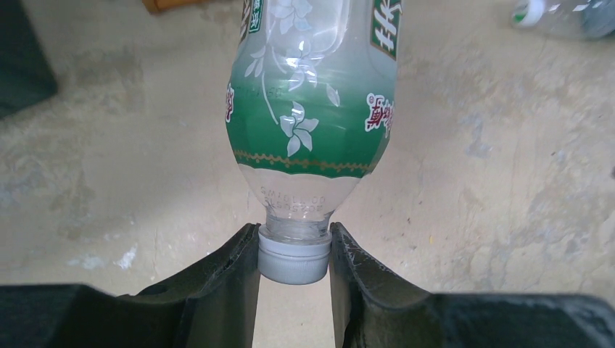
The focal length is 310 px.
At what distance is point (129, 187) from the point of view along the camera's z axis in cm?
34.3

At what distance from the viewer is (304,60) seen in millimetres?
93

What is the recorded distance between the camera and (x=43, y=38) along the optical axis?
1.142ft

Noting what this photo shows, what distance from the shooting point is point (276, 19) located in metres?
0.10

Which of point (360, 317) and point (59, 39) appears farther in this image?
point (59, 39)

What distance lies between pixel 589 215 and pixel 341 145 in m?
0.45

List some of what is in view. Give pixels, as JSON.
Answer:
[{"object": "clear plastic bottle", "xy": [312, 109]}]

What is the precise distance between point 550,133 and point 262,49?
436 millimetres

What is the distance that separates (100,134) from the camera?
34.5 cm

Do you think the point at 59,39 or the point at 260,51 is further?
the point at 59,39

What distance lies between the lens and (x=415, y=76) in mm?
384

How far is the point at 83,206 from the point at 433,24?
465mm

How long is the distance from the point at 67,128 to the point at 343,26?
375mm

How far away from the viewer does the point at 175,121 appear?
353 mm

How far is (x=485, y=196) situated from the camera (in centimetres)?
37.8

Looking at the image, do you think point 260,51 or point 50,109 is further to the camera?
point 50,109

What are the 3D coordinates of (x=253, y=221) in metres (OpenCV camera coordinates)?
(-0.066, 0.050, 0.352)

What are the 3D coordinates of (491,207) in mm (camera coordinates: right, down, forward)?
(218, 37, 377)
